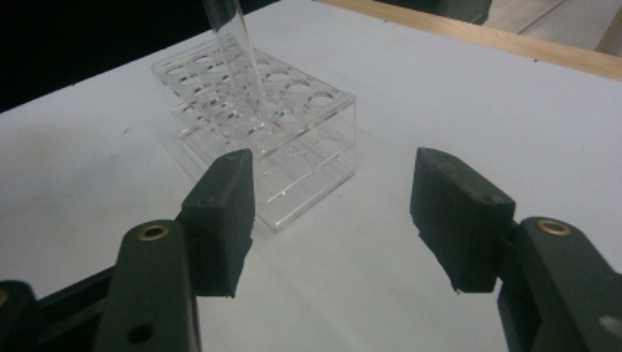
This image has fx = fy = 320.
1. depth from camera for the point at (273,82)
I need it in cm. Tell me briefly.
It's about 22.8 centimeters away.
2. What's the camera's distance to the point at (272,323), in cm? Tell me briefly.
Its depth is about 18.1 centimeters.
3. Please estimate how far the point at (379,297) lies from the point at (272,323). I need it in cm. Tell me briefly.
It's about 6.4 centimeters.
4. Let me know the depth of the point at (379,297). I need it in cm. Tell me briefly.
18.6 centimeters from the camera.
